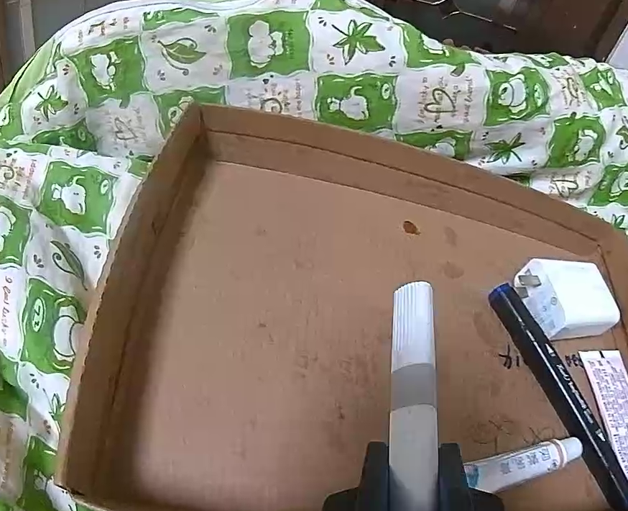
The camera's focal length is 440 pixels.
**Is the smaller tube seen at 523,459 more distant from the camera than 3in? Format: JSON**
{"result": true}

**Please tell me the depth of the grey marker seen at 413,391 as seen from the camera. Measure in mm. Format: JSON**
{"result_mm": 110}

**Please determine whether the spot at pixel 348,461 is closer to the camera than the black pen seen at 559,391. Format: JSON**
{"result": true}

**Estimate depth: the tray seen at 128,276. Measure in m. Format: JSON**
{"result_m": 0.177}

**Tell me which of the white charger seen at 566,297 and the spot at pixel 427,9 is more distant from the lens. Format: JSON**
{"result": "spot at pixel 427,9"}

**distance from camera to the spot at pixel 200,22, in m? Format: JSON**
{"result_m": 0.217}

